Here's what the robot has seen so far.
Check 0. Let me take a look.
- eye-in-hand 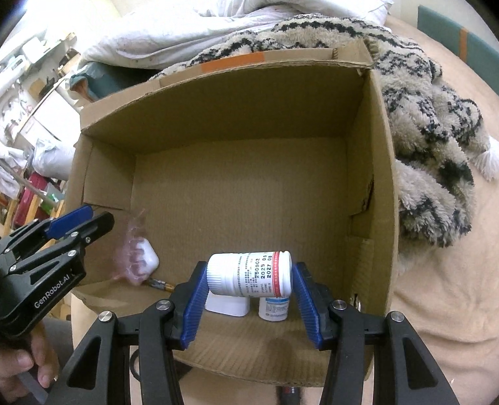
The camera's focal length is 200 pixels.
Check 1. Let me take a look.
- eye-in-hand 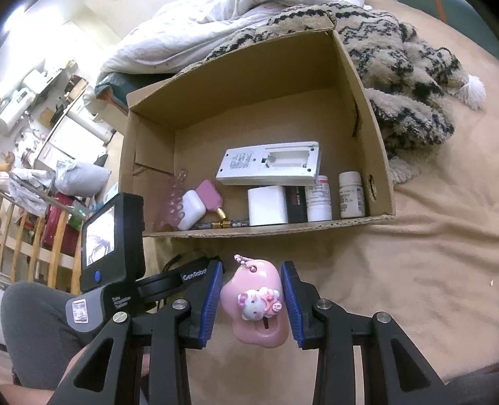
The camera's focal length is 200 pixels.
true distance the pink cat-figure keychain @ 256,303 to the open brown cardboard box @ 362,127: 16 cm
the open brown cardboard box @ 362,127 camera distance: 15 cm
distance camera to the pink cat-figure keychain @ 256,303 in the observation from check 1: 9 cm
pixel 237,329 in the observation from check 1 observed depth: 10 cm
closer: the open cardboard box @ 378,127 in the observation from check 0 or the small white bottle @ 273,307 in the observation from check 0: the open cardboard box
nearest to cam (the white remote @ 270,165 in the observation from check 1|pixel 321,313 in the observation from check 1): pixel 321,313 in the observation from check 1
